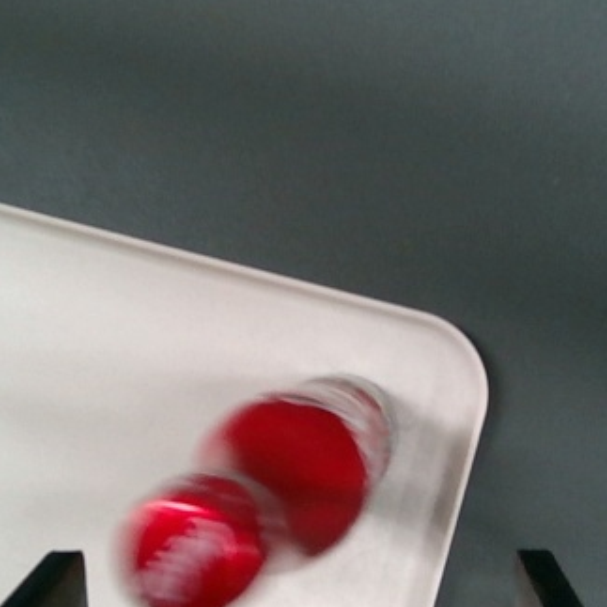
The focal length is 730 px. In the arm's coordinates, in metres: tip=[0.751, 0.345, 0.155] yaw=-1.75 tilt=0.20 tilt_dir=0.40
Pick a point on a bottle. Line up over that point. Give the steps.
Bottle: at (288, 466)
Where the gripper would land: (329, 502)
Error right in the image ≈ -0.011 m
Error up in the image ≈ 0.011 m
Image right, in the arm's axes = (cos(yaw), sin(yaw)) = (cos(-1.75), sin(-1.75)) = (-0.178, -0.984)
Image up, in the arm's axes = (-sin(yaw), cos(yaw)) = (0.984, -0.178)
Move = error right · image right + error up · image up = -0.011 · (-0.178, -0.984) + 0.011 · (0.984, -0.178) = (0.013, 0.009) m
Target = tip + move = (0.751, 0.345) + (0.013, 0.009) = (0.764, 0.354) m
Length of the move = √(0.013² + 0.009²) = 0.016 m
Lined up to begin with (within 0.02 m)? 0.016 < 0.02, so yes
